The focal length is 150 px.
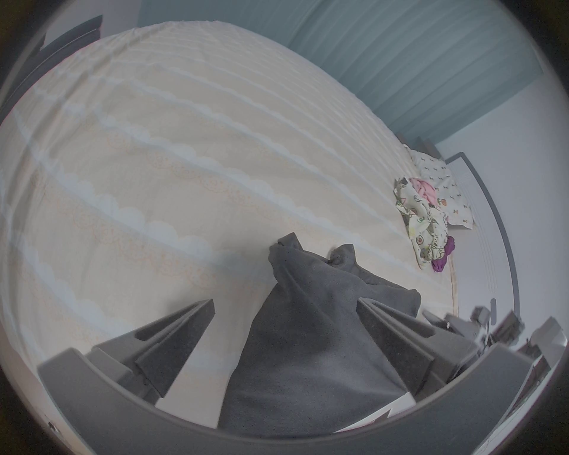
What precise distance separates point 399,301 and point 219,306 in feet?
0.871

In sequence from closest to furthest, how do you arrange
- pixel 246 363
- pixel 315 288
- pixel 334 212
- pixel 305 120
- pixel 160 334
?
pixel 160 334 → pixel 246 363 → pixel 315 288 → pixel 334 212 → pixel 305 120

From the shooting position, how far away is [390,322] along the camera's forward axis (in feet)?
0.195

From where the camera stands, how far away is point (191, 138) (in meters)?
0.131

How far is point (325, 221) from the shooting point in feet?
0.605

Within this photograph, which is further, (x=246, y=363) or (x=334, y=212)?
(x=334, y=212)

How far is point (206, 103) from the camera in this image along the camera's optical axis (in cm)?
15.4

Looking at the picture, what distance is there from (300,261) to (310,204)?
7.8 centimetres

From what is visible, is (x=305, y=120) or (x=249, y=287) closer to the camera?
(x=249, y=287)

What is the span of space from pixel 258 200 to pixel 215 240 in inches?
2.24

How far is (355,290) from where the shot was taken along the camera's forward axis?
154mm

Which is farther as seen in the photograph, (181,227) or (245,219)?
(245,219)

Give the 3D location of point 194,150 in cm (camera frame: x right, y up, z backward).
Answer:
(-8.9, 7.7, -12.9)

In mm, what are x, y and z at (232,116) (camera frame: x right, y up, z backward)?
(-67, 144, -167)

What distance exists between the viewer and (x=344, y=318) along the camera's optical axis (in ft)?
0.418

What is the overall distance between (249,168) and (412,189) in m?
0.424

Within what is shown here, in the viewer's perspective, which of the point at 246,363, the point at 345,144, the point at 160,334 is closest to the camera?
the point at 160,334

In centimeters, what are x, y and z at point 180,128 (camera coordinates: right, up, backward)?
(-11.2, 10.7, -12.7)

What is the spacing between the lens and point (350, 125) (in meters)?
0.384

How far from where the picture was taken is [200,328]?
70 mm

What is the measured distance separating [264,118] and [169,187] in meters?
0.168

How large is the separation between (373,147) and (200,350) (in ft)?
1.937

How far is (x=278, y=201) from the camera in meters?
0.159
